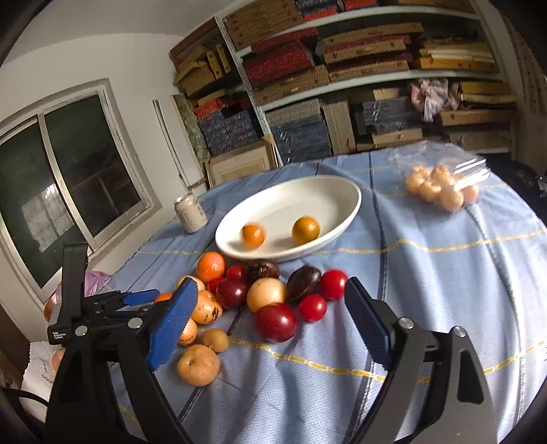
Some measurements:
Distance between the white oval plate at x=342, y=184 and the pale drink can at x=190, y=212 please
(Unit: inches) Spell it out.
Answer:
fourteen inches
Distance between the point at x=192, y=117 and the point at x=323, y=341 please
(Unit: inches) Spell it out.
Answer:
seventy-six inches
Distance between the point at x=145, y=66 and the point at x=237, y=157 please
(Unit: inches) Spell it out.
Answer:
forty-nine inches
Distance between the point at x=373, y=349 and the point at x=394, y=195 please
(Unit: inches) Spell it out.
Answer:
thirteen inches
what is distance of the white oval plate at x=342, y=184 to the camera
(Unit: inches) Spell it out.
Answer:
fifteen inches
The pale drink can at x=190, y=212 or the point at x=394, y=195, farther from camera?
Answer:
the pale drink can at x=190, y=212
